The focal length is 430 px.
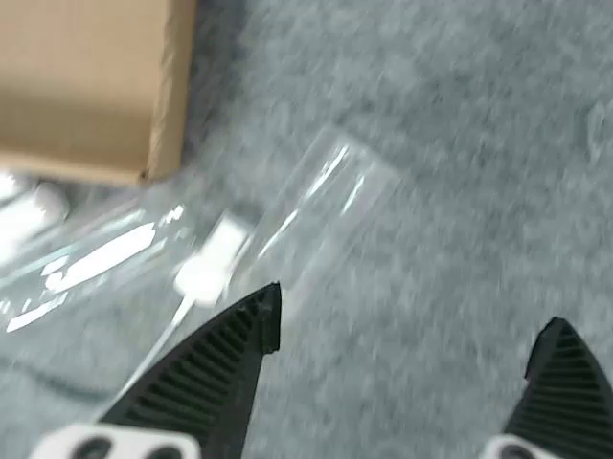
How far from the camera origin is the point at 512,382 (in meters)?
0.24

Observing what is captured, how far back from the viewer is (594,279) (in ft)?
0.77

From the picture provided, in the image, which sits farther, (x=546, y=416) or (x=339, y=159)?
(x=339, y=159)

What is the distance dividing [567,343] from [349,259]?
0.425 ft

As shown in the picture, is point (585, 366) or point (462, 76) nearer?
point (585, 366)

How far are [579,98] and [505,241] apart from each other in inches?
3.25

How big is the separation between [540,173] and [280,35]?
150 millimetres

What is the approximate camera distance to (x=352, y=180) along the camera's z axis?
22.1cm

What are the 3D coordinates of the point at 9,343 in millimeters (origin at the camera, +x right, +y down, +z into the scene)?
(-155, 58, 218)

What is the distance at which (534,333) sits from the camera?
23.5 cm

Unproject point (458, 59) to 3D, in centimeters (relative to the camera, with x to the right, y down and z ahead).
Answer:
(7.1, -8.5, 21.7)

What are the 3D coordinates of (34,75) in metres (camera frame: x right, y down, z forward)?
(-0.134, -0.074, 0.205)

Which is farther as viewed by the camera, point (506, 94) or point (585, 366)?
point (506, 94)

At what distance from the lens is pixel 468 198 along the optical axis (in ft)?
0.74

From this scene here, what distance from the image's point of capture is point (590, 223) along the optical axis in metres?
0.23

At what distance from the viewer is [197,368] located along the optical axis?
9.3 centimetres

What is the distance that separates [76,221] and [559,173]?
0.25 meters

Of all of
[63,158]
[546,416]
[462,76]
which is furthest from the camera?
[462,76]

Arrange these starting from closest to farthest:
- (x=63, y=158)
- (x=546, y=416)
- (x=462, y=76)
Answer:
(x=546, y=416)
(x=63, y=158)
(x=462, y=76)

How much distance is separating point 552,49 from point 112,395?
28.6 cm

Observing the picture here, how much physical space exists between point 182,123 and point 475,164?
14.8cm

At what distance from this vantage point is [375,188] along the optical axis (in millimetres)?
222

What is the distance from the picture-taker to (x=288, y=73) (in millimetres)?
213
